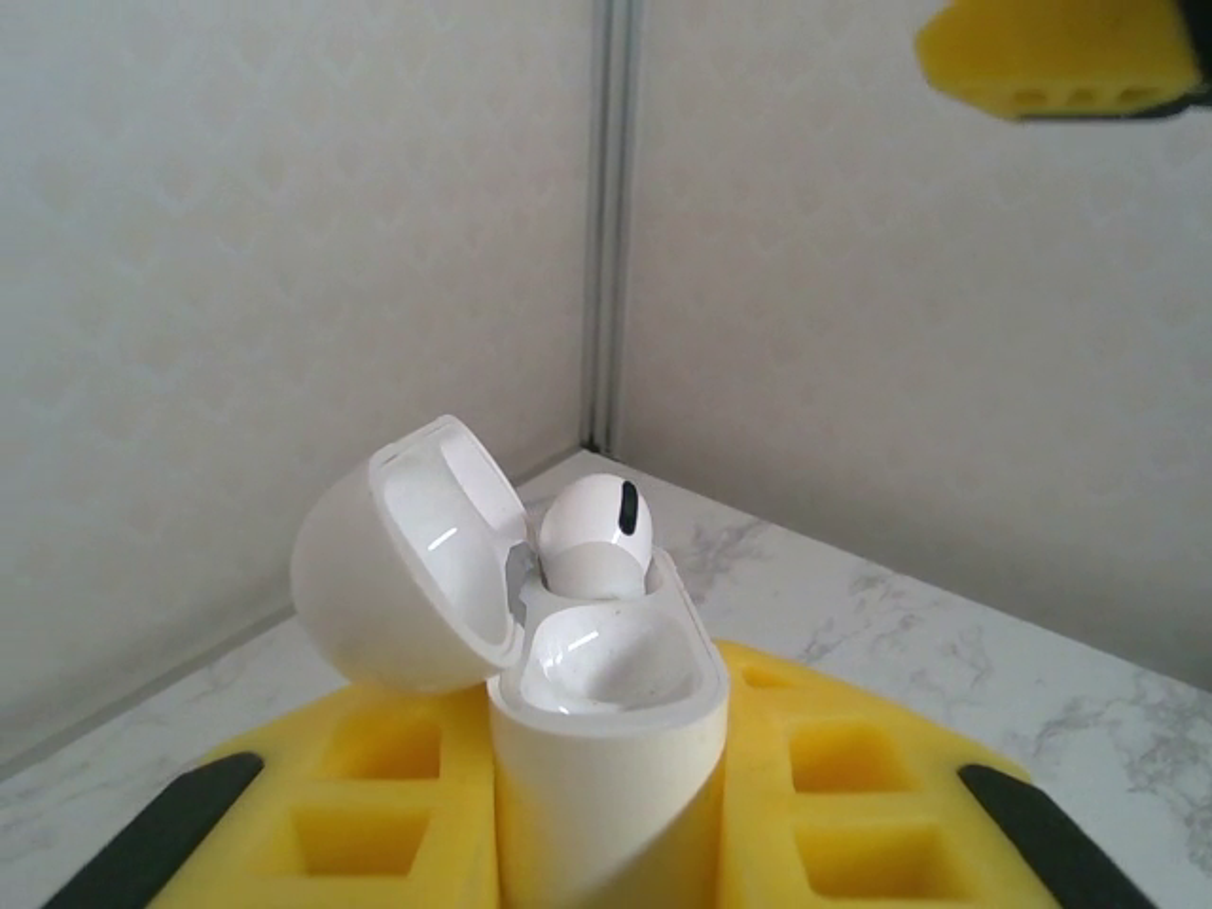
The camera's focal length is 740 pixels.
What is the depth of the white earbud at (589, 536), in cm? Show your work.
Physical span: about 1.5 cm
Opposite edges: (538, 536), (652, 536)
Span in the image = 652 - 538 = 114 px
Depth = focal length * physical span / span in the image = 740 * 1.5 / 114 = 9.7 cm
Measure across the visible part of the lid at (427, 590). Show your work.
Physical span: about 2.0 cm
Opposite edges: (362, 468), (476, 682)
Span in the image = sqrt((476 - 362)^2 + (682 - 468)^2) = 242 px
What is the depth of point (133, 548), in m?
0.495
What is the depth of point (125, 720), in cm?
48.9
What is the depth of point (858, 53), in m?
0.610
